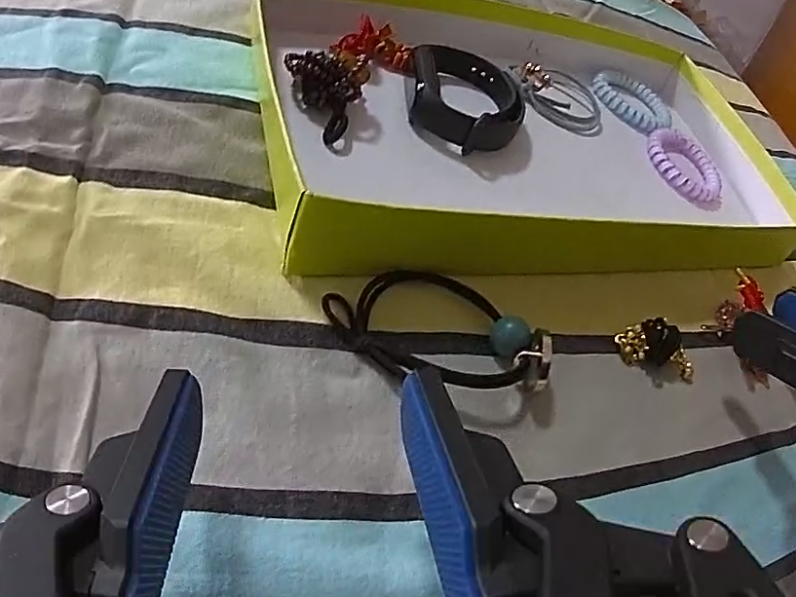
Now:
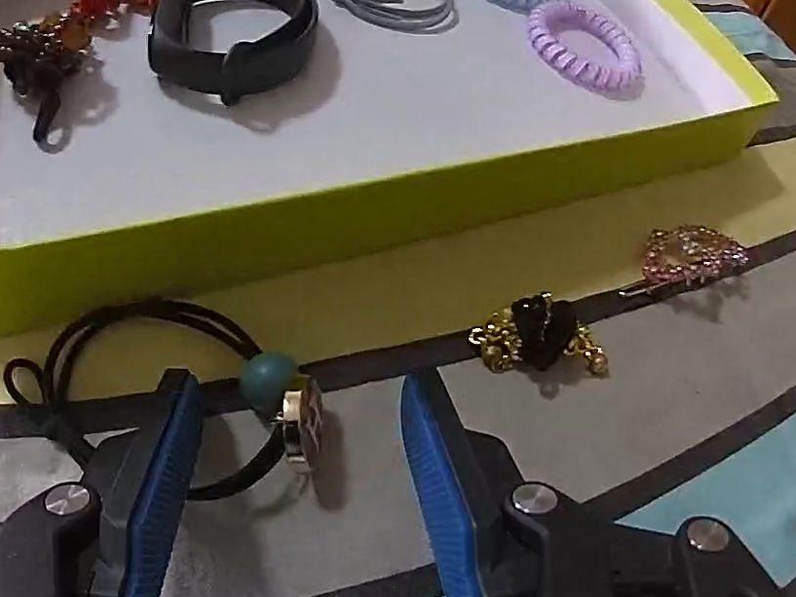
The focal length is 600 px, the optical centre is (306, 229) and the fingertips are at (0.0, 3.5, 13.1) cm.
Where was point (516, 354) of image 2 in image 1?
[642, 354]
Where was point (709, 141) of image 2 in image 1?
[764, 247]
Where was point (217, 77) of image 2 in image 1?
[466, 133]
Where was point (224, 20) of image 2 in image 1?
[451, 91]
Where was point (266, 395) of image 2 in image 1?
[511, 343]
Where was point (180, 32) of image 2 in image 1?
[437, 93]
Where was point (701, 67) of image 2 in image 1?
[761, 195]
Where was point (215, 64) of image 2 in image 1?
[468, 124]
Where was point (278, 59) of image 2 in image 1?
[501, 131]
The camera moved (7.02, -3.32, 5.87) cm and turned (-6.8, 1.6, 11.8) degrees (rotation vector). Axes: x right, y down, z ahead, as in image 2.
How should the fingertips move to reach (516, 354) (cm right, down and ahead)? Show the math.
Same point in image 1: (642, 354)
Lens distortion: large, but it has little effect on this depth
With the camera's turn undone = (642, 354) rotated by (6.8, -1.6, -11.8) degrees = (628, 213)
Disparity in y = 213 - 354 = -141 px
Pixels from centre = 213 - 229 = -16 px
Depth = (focal length · move down - pixels from centre · move ahead) / disparity = (600 · (-3.32) - (-16) · 5.87) / (-141) = (-1992 - (-93.92)) / (-141) = -1898.08 / (-141) = 13.5 cm
Right of the camera ≈ 5.0 cm
Down from the camera ≈ 3.0 cm
From the fingertips = (right, down, depth) - fingertips = (5.0, 3.0, 13.5) - (0.0, 3.5, 13.1) = (5.0, -0.5, 0.4) cm
Would the fingertips close on that exact spot? no
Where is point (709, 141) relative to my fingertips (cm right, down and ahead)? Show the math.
Same point in image 1: (764, 247)
Lens distortion: too large to triangulate
Depth by eye ≈ 17.2 cm
Right of the camera ≈ 14.0 cm
Down from the camera ≈ -3.0 cm
From the fingertips = (right, down, depth) - fingertips = (14.0, -3.0, 17.2) - (0.0, 3.5, 13.1) = (14.0, -6.5, 4.1) cm
Would the fingertips close on that exact spot? no
